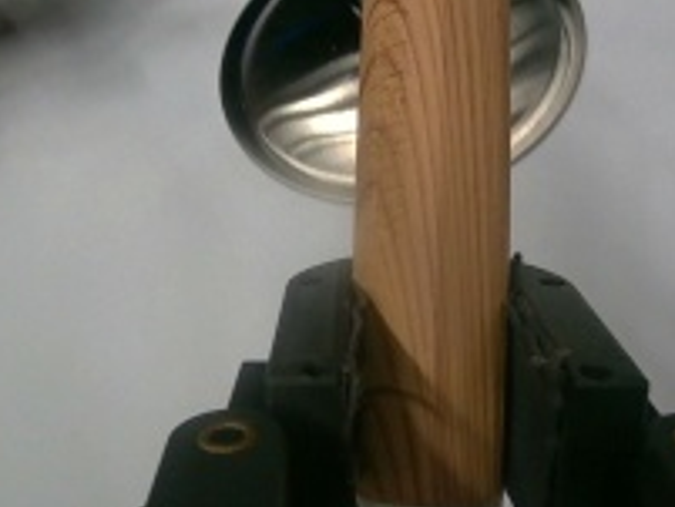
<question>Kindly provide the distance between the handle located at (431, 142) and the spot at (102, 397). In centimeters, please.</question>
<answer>roughly 20.1 centimeters</answer>
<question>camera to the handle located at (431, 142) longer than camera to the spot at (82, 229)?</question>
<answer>no</answer>
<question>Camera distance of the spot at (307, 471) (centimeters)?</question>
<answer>roughly 7.7 centimeters</answer>
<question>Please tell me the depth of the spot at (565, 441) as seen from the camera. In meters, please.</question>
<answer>roughly 0.074 meters</answer>
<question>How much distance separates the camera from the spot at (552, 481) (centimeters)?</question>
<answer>roughly 7.7 centimeters</answer>
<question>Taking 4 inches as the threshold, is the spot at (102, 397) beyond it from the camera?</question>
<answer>yes</answer>
